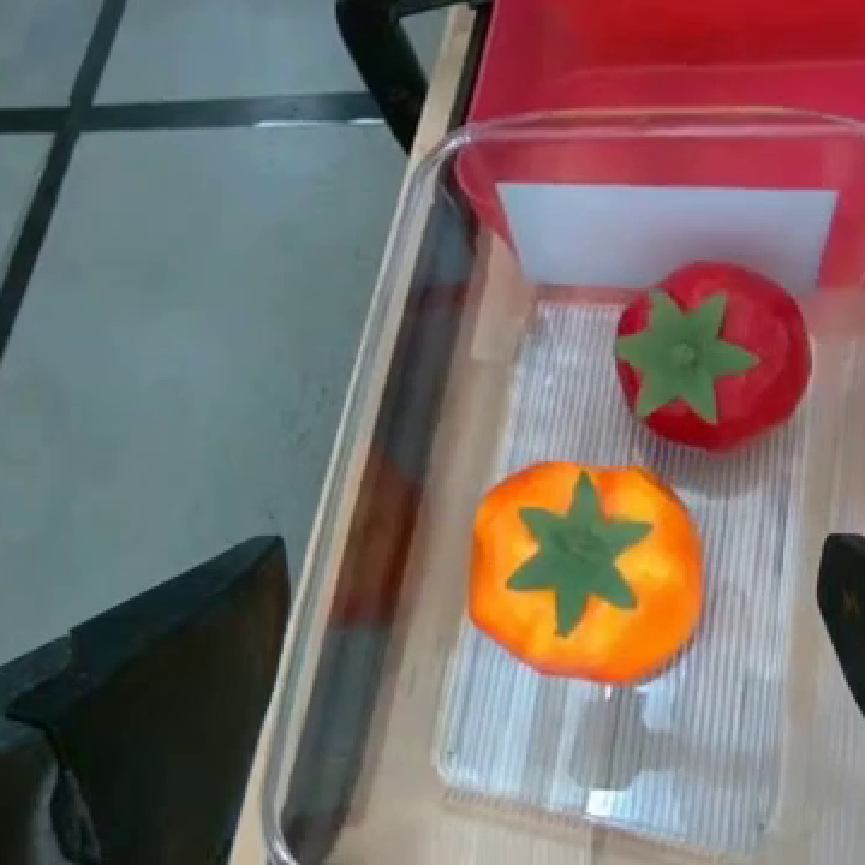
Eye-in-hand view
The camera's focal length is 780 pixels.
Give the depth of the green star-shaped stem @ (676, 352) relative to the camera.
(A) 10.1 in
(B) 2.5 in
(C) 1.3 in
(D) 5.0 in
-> A
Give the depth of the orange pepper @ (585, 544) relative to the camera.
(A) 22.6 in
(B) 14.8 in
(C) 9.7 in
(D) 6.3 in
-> C
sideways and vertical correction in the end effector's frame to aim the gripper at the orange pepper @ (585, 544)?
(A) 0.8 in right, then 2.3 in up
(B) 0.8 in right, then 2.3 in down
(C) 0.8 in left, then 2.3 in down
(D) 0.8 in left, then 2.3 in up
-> B
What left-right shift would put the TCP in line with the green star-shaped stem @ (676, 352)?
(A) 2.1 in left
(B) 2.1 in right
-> B
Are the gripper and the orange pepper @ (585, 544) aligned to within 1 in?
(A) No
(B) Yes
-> A
